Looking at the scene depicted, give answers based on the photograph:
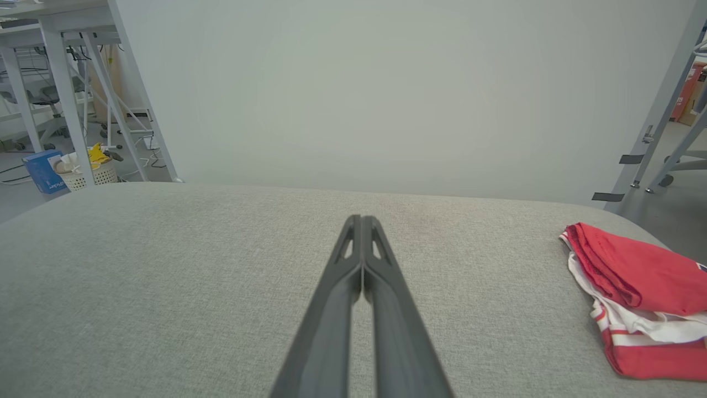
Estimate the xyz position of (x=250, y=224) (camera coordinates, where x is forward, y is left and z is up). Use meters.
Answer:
(0.382, 0.142, -0.036)

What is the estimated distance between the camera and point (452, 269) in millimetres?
298

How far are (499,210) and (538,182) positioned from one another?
283 mm

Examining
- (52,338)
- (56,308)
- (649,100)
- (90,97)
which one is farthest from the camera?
(90,97)

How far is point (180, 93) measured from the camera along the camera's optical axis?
0.70 m

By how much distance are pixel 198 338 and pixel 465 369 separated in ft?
0.73

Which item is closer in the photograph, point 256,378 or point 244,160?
point 256,378

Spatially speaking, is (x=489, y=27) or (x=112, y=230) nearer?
(x=112, y=230)

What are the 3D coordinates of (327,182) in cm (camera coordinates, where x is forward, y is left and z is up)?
(73.6, 6.4, 4.2)

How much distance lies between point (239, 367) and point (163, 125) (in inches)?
31.35

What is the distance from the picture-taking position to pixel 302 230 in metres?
0.37

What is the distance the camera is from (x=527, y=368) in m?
0.21

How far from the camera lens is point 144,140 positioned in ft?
6.89

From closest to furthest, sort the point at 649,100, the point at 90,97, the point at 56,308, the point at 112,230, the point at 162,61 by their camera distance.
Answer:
the point at 56,308 → the point at 112,230 → the point at 649,100 → the point at 162,61 → the point at 90,97

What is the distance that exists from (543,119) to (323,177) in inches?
20.27

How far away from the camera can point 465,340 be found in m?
0.23

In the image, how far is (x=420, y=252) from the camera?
1.055ft

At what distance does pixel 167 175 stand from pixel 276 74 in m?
1.31

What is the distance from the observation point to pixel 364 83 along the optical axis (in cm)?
58.9

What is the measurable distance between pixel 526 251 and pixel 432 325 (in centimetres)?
17.1

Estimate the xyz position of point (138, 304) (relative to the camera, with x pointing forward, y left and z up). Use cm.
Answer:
(26.7, 21.4, -10.7)

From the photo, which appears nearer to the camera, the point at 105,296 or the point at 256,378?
the point at 256,378

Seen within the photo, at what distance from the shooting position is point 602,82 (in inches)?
19.37
